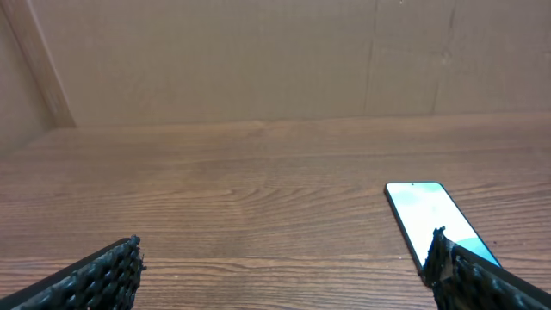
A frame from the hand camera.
For alignment with the phone, the direction of travel is right.
The distance from the camera to the phone is 34 centimeters.
